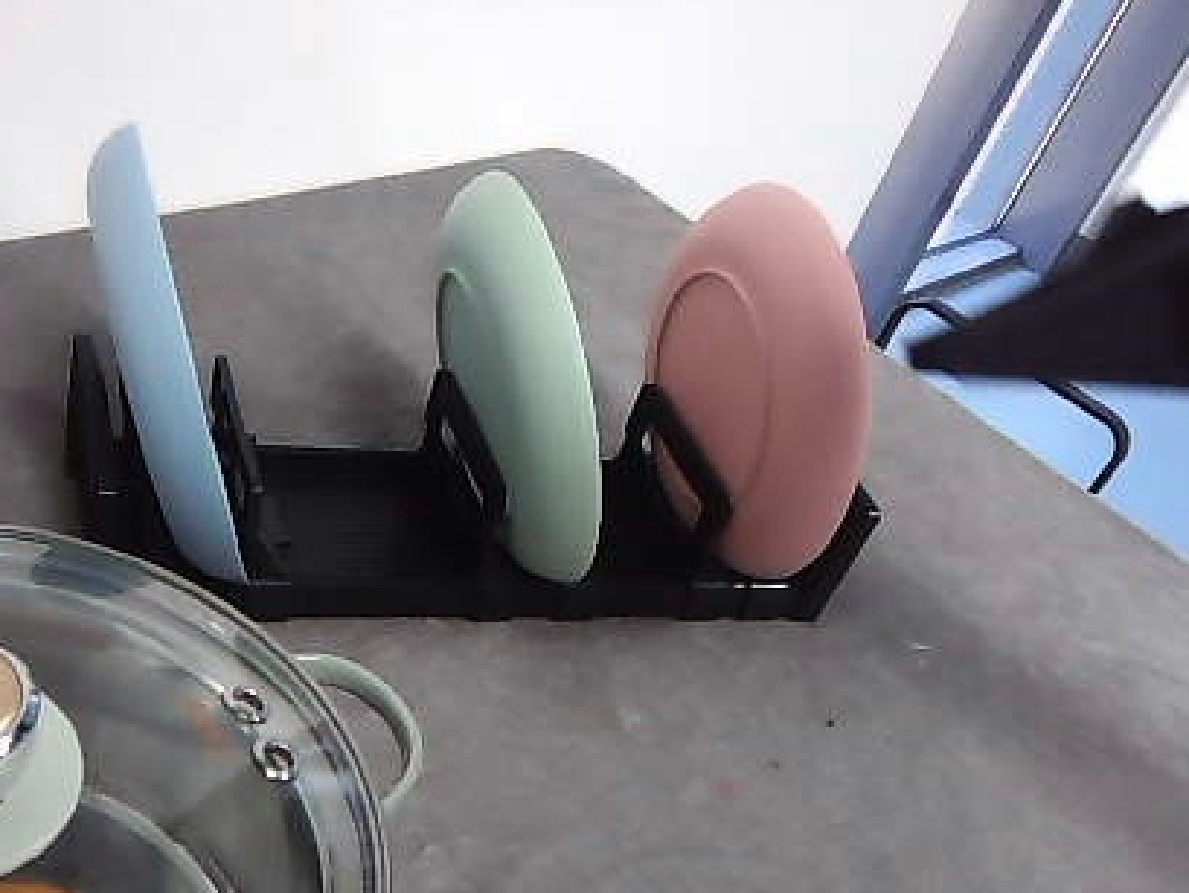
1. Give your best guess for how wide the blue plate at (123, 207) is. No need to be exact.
3 cm
